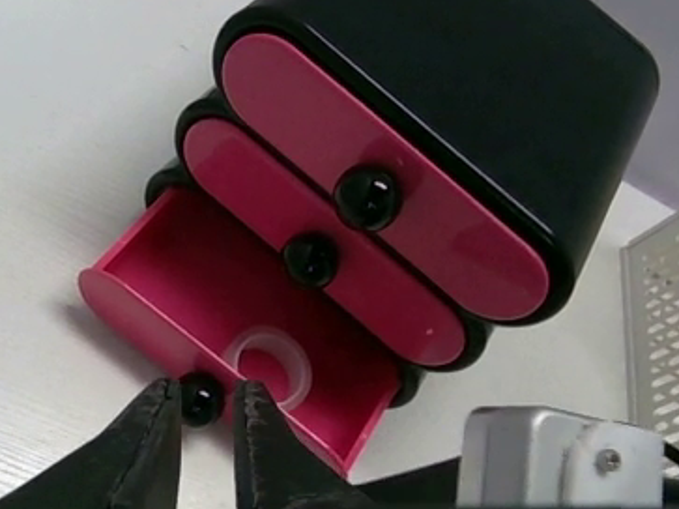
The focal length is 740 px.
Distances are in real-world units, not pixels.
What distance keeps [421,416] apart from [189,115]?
24.0cm

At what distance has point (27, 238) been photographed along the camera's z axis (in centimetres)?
40.4

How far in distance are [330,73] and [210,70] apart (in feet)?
0.823

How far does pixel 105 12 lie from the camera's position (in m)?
0.527

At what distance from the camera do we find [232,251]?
17.79 inches

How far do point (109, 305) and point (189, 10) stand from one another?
11.28 inches

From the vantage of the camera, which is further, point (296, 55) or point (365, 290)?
point (365, 290)

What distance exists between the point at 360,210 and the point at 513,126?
0.082m

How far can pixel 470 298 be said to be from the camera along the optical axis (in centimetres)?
35.4

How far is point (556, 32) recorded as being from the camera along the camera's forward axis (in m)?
0.406

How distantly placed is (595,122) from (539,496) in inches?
9.73

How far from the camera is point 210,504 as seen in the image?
14.86 inches

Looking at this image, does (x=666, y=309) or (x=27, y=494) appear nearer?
(x=27, y=494)

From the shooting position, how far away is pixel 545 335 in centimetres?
57.3

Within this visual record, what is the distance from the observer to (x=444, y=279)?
35.5 centimetres

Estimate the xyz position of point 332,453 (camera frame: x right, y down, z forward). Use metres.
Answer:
(-0.004, 0.107, 0.390)

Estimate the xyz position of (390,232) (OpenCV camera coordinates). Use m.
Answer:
(0.023, -0.010, 0.352)

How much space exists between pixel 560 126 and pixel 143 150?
0.844 feet

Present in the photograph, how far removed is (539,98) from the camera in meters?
0.368

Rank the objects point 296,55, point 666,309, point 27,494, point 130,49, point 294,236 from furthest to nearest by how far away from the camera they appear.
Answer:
point 666,309
point 130,49
point 294,236
point 296,55
point 27,494

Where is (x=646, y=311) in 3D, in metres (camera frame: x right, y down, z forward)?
(0.241, 0.047, 0.619)

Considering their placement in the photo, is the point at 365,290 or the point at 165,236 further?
the point at 165,236

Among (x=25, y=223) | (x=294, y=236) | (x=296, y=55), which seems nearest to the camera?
(x=296, y=55)
